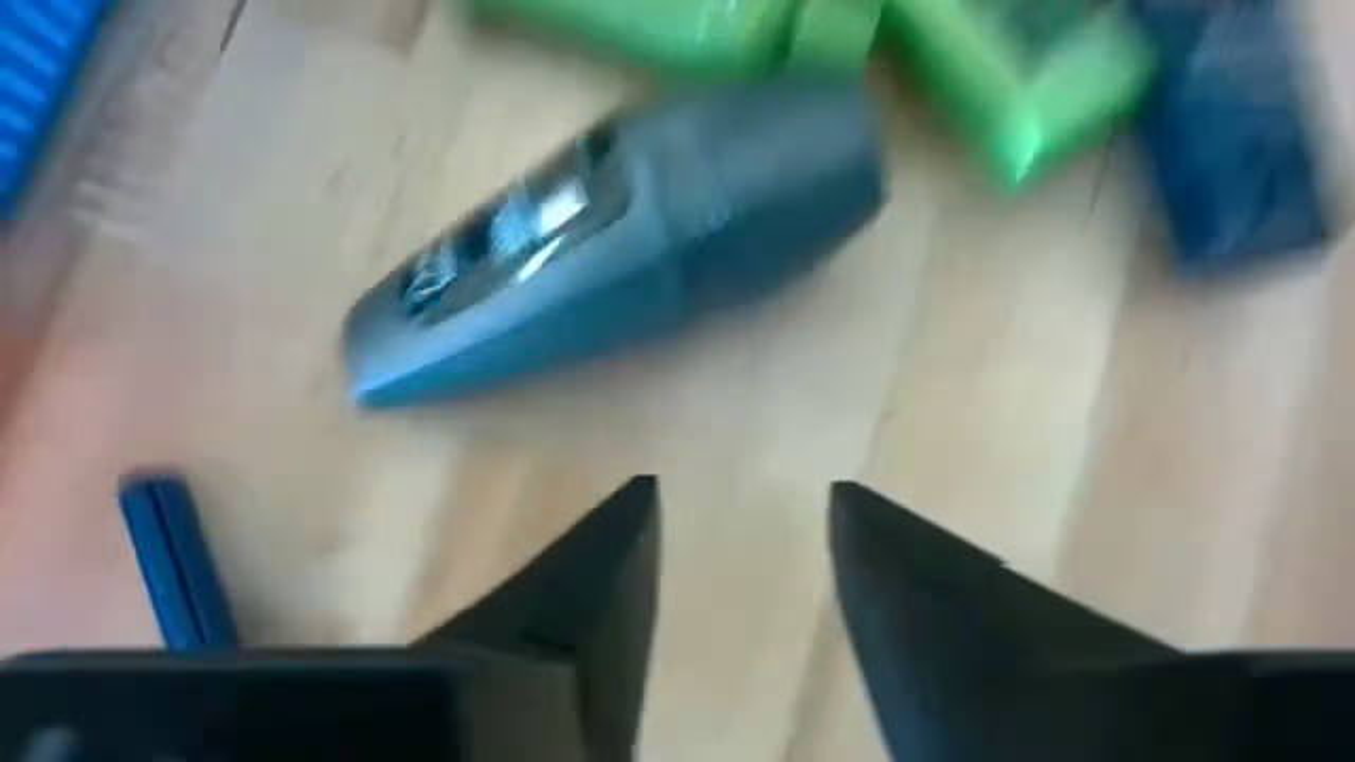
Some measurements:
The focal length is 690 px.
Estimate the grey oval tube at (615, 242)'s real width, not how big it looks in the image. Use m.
Just about 0.039 m.

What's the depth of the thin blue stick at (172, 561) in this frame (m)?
Depth: 0.145 m.

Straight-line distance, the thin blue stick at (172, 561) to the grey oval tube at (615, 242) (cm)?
Straight line: 11.8 cm.

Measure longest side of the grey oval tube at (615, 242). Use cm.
I make the grey oval tube at (615, 242) about 10.8 cm.

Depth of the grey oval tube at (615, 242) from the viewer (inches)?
Looks like 4.6 in.

